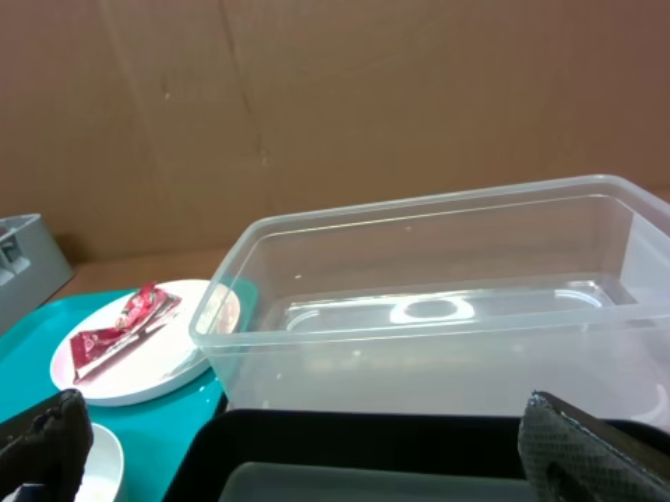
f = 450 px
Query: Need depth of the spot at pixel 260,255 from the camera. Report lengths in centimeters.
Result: 41.2 centimeters.
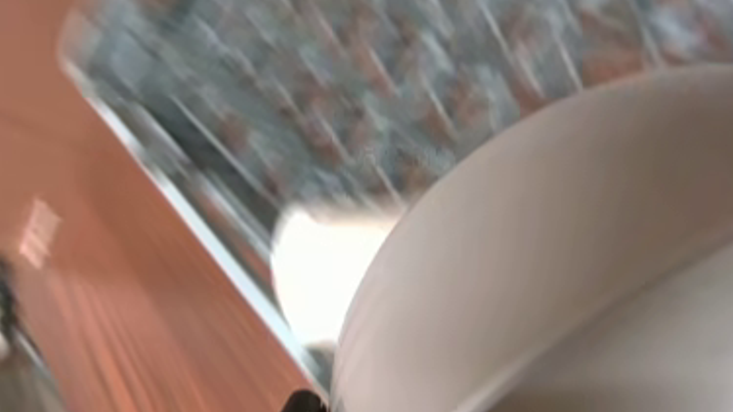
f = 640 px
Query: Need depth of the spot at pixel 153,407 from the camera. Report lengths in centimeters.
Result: 49.6 centimeters.
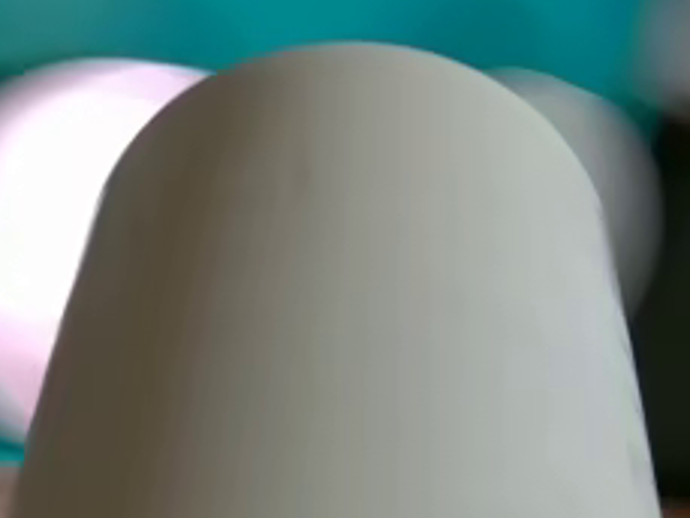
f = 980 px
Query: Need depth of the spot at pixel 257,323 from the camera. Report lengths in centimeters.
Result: 7.6 centimeters.
